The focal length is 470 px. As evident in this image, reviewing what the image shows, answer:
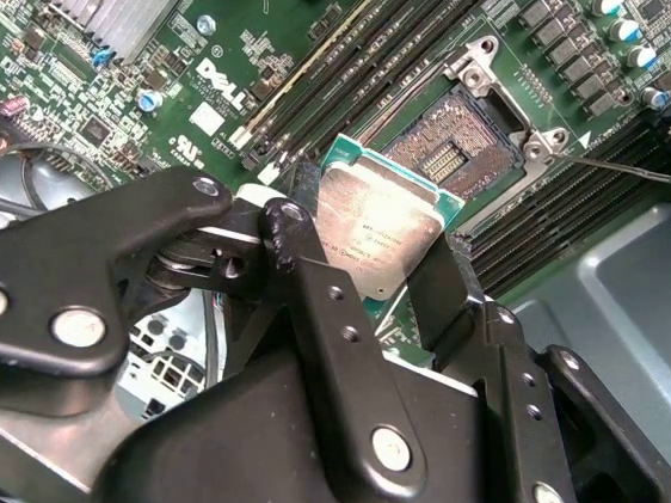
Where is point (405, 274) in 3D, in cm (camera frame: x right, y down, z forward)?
(2.3, 0.7, 15.2)

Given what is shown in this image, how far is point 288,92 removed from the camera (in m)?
0.217

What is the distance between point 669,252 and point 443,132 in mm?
121

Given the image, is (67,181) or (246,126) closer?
(246,126)

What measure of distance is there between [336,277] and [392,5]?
15.3 centimetres

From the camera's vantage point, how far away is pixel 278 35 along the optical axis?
0.207 metres

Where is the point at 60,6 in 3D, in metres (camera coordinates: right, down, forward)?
(-0.117, -0.104, 0.200)

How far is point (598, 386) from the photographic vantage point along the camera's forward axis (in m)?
0.108

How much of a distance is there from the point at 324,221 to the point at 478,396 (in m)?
0.072

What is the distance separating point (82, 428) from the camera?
0.207 ft

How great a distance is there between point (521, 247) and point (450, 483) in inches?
7.80

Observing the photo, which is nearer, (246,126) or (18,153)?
(246,126)

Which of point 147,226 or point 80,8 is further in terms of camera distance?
point 80,8

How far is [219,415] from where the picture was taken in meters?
0.065

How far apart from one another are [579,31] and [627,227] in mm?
104

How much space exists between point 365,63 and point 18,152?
17.8 cm

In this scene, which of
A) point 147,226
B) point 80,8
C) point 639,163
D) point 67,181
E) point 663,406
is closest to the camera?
point 147,226

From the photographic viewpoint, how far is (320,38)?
207mm

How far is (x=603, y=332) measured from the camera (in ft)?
0.690

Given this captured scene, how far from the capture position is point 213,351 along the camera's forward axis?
0.778ft

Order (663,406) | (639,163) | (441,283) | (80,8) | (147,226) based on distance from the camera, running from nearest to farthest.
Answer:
(147,226), (441,283), (663,406), (80,8), (639,163)

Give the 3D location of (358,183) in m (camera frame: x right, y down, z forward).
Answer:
(0.007, -0.021, 0.142)

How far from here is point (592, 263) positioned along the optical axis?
246mm
